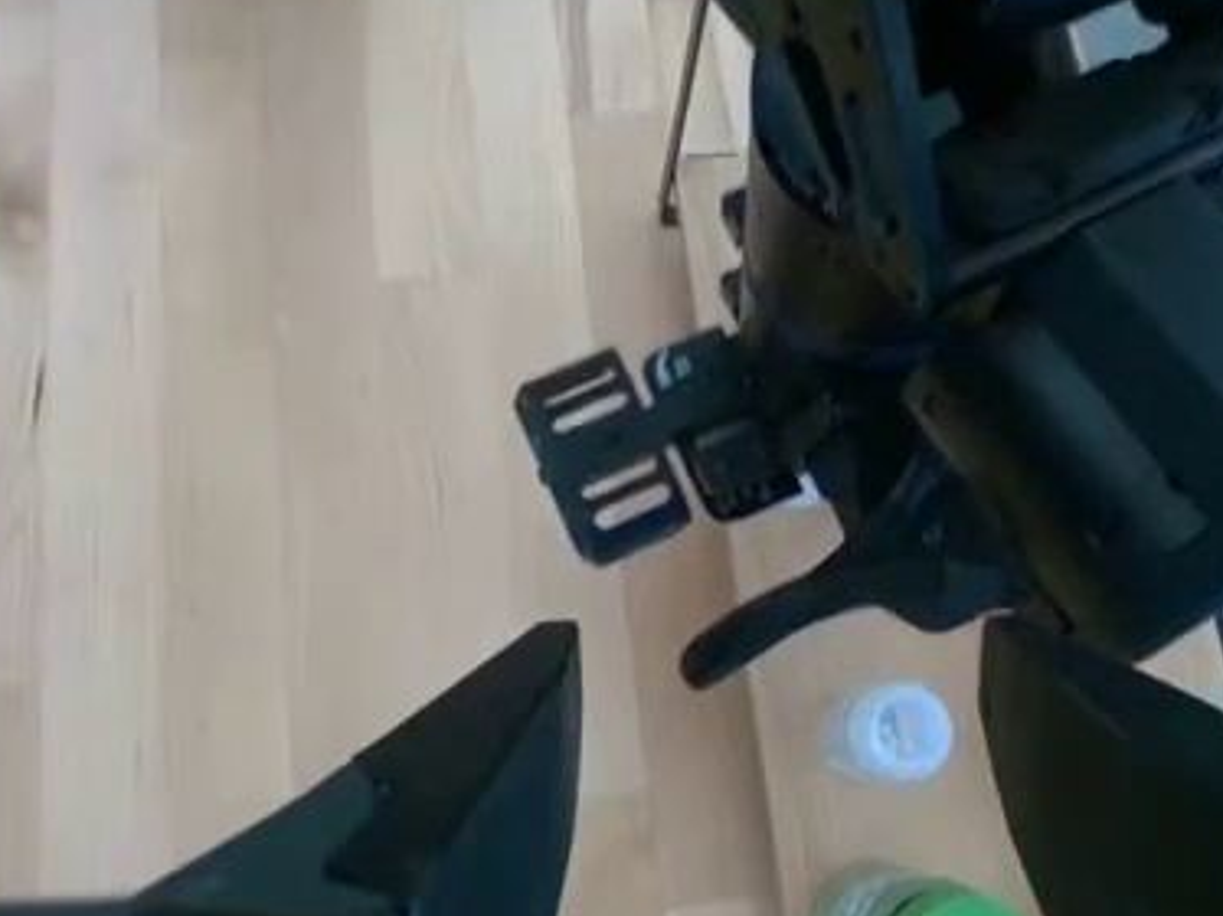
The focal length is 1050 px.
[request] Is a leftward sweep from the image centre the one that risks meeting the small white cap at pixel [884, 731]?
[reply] no
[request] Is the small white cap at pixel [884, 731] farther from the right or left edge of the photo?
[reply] left
